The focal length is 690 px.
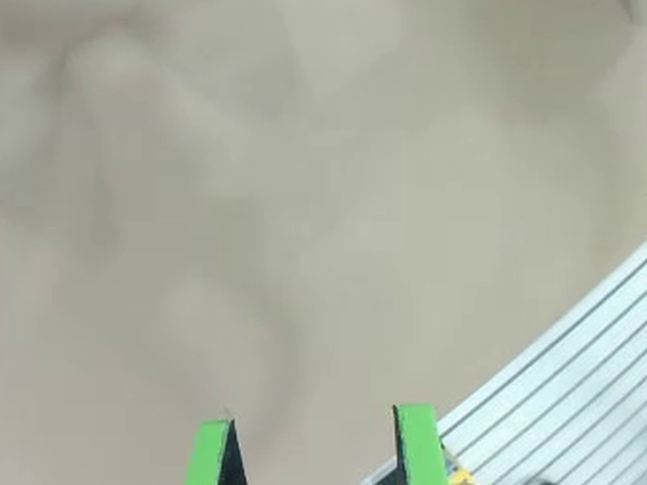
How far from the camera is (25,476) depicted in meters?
0.36

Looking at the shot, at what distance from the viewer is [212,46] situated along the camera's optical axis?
343mm

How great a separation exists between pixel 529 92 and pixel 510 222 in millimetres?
81

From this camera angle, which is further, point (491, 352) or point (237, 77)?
point (491, 352)

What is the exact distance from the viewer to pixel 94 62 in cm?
32.7

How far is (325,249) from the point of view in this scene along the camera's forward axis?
38.7 cm

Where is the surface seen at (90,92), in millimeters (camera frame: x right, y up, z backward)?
(-117, 76, -330)

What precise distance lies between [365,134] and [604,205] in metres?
0.18

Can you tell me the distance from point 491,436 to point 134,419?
0.38m

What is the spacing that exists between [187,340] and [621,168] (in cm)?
30.0

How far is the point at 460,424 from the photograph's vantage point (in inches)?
24.25

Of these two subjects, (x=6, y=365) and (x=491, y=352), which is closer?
(x=6, y=365)

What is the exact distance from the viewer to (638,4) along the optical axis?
0.41 metres

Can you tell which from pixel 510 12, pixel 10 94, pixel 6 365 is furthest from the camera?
pixel 510 12

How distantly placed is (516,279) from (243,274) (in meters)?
0.17

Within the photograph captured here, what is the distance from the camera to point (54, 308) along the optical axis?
34.9cm

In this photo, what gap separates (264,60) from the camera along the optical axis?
1.157 ft

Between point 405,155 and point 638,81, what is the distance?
0.18 m

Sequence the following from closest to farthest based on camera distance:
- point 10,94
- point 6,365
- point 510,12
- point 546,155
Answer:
point 10,94, point 6,365, point 510,12, point 546,155

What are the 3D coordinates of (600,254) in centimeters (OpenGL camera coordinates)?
(18.8, -0.8, -44.6)

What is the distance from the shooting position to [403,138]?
0.39 metres

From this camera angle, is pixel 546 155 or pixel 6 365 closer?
pixel 6 365

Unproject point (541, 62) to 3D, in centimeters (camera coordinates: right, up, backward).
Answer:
(13.3, 11.1, -40.0)
